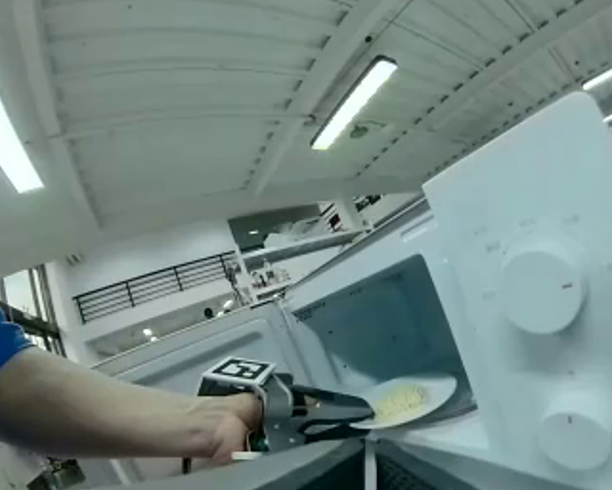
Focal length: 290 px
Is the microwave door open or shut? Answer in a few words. It is open.
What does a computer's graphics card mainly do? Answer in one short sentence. It processes and produces the images shown on the screen.
For this image, is the plate seen at (414, 399) less than 0.6 m away from the camera? yes
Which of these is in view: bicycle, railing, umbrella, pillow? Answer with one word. Railing
Which is the more faraway one, the surface at (576, 171) or the surface at (364, 217)? surface at (364, 217)
Estimate the camera's range to the surface at (572, 446). (in m) 0.07
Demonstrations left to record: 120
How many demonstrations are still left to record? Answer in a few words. 120 demonstrations
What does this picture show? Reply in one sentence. A person's hand holds a black gripper with a square marker on it, gripping a plate of pale yellow food at a white microwave in a large room with a ribbed ceiling.
Compute the norm of the vector from the surface at (364, 217) to the plate seen at (414, 399). (in m) 4.14
